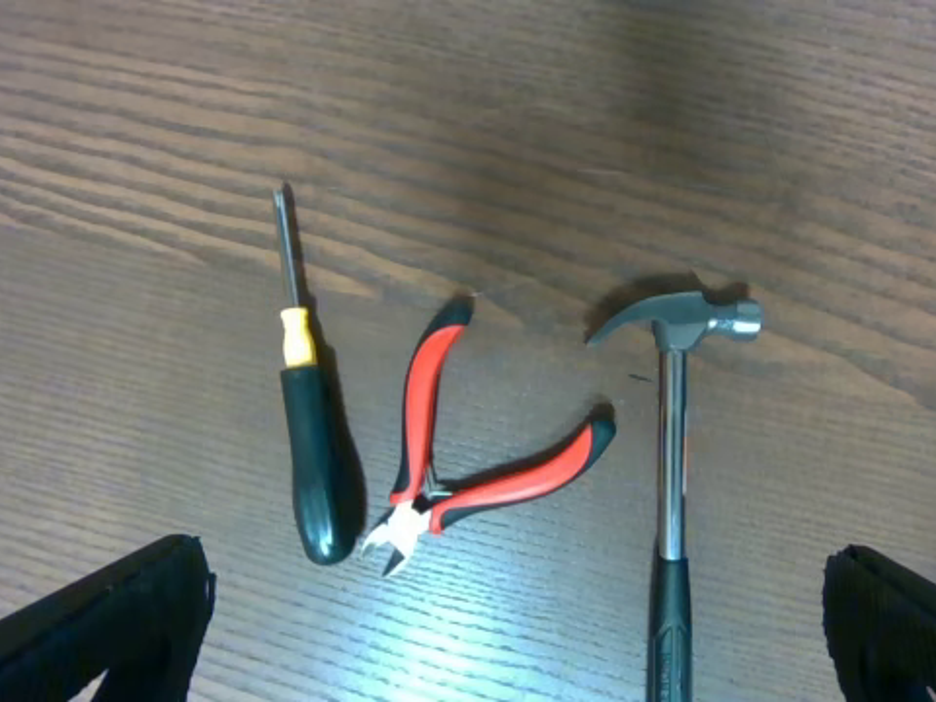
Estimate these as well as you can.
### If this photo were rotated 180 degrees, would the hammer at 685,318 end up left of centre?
yes

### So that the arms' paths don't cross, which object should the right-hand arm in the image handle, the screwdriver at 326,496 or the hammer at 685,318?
the hammer

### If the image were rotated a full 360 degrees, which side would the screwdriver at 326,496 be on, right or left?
left

